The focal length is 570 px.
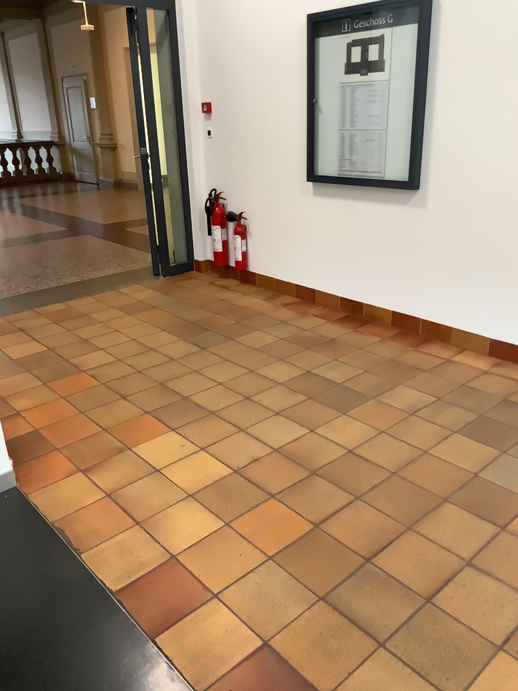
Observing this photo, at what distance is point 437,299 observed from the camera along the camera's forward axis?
12.8 ft

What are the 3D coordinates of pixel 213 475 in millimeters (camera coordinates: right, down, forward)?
(-199, 609, 2549)

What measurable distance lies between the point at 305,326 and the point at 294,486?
6.29ft

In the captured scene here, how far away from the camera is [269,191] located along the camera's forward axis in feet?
15.8

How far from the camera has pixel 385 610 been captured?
6.04 feet

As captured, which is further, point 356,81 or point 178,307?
point 178,307

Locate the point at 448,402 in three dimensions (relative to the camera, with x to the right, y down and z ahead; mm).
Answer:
(1033, 349, 3121)

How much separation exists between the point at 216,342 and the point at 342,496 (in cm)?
183

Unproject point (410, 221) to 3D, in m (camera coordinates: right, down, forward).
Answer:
(1.03, -0.79, 3.88)

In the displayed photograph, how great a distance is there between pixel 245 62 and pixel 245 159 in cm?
75

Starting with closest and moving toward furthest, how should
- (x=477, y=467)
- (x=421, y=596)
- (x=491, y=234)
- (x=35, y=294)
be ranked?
(x=421, y=596)
(x=477, y=467)
(x=491, y=234)
(x=35, y=294)

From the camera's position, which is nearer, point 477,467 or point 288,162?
point 477,467

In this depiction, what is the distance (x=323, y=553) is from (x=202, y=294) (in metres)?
3.19

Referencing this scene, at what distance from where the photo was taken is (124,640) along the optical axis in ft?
5.78

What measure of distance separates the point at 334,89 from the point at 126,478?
9.83 ft

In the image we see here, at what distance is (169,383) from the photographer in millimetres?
3398

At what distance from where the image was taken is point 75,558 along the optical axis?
209 cm

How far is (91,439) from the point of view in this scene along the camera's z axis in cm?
283

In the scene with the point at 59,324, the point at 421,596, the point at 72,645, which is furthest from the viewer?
the point at 59,324

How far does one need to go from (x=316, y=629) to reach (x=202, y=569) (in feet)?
1.49

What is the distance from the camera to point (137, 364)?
144 inches

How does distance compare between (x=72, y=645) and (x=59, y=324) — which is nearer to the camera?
(x=72, y=645)

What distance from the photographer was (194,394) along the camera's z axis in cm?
327
